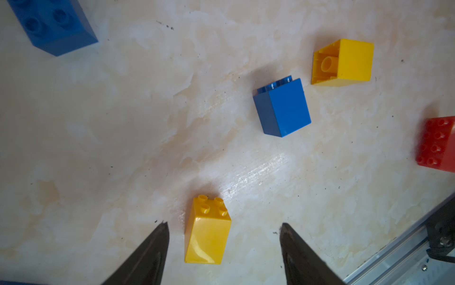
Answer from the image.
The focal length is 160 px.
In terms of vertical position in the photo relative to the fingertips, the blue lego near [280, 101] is further up.
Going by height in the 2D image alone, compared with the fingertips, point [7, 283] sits lower.
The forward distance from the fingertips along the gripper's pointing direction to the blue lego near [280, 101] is 7 centimetres.
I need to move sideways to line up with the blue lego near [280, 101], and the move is 5 centimetres right.
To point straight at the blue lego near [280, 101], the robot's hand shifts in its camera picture up.
